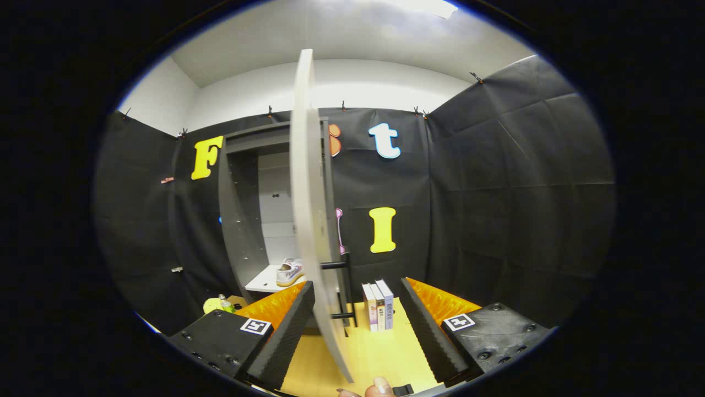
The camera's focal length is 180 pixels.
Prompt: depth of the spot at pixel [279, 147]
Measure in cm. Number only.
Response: 58.9

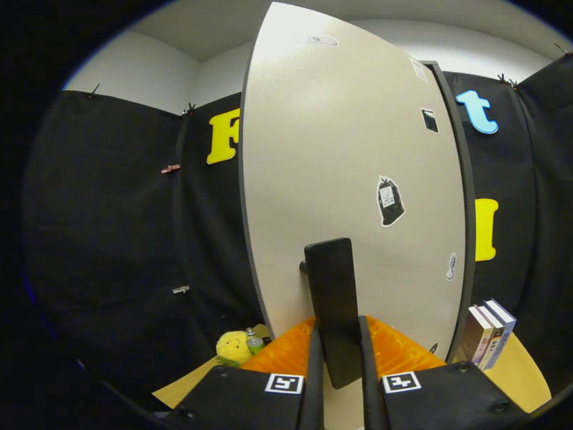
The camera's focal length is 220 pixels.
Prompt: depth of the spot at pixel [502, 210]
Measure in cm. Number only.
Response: 58.7

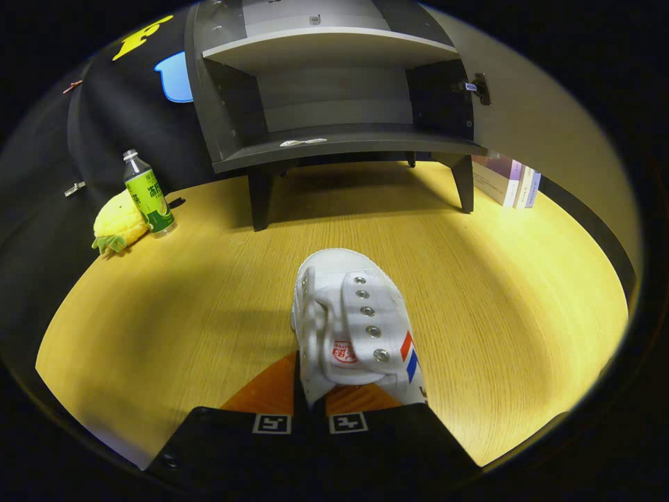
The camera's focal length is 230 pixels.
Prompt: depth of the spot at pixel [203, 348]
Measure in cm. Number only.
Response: 16.5

